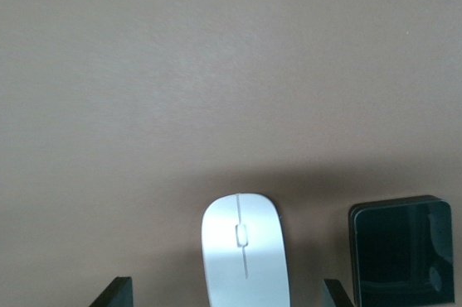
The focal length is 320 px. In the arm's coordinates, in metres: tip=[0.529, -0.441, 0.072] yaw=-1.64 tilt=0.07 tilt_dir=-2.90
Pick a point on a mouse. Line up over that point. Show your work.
Mouse: at (242, 243)
Going straight down, the gripper lands at: (231, 237)
Error right in the image ≈ 0.007 m
Error up in the image ≈ -0.005 m
Image right, in the arm's axes = (cos(yaw), sin(yaw)) = (cos(-1.64), sin(-1.64)) = (-0.069, -0.998)
Image up, in the arm's axes = (-sin(yaw), cos(yaw)) = (0.998, -0.069)
Move = error right × image right + error up × image up = 0.007 × (-0.069, -0.998) + (-0.005) × (0.998, -0.069) = (-0.005, -0.007) m
Target = tip + move = (0.529, -0.441) + (-0.005, -0.007) = (0.524, -0.448) m
Length of the move = √((-0.005)² + (-0.007)²) = 0.009 m
Lined up already (within 0.02 m)? 0.009 < 0.02, so yes
